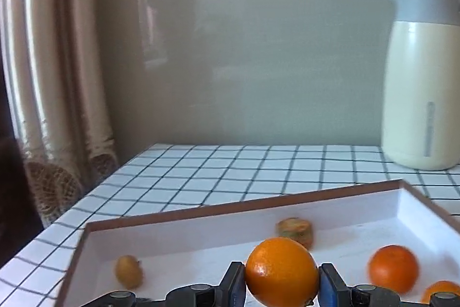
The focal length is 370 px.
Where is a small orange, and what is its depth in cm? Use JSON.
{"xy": [281, 273], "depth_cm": 13.9}
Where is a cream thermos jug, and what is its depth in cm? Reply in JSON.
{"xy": [427, 71], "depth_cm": 46.2}
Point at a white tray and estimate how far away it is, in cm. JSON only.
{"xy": [189, 246], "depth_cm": 34.9}
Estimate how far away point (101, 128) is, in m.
0.64
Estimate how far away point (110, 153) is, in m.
0.68
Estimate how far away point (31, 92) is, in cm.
54.0
